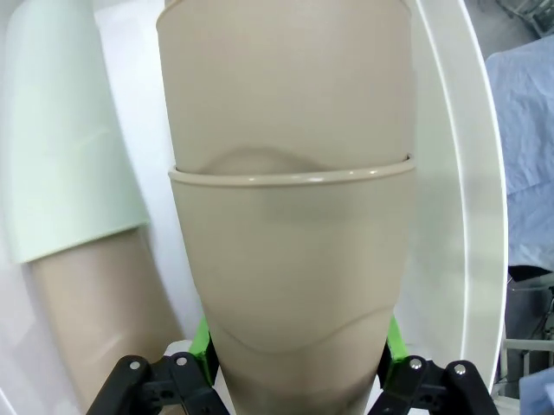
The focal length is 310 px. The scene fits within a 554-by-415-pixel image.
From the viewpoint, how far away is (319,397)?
89 mm

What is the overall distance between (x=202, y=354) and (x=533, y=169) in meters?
0.492

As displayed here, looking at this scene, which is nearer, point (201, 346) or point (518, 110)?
point (201, 346)

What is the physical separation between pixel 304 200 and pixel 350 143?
0.047ft

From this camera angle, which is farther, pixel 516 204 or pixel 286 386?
pixel 516 204

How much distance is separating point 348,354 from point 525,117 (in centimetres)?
48.2

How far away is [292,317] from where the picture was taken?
7.3cm

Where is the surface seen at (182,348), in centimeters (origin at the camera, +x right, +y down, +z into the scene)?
(-3.4, 4.8, 10.2)

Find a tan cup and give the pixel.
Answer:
(96, 328)

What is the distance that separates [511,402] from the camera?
1202 millimetres

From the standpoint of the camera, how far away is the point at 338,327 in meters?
0.076

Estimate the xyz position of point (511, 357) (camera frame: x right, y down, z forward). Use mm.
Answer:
(1521, 916, 1465)

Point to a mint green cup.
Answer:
(70, 165)

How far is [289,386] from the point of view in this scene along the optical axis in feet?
0.285

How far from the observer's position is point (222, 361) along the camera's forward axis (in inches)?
3.80

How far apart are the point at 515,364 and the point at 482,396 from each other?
227.3 centimetres

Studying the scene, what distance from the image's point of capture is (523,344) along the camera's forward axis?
1287 millimetres

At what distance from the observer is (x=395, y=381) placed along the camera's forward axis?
8.2 cm

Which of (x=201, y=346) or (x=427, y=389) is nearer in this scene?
(x=427, y=389)
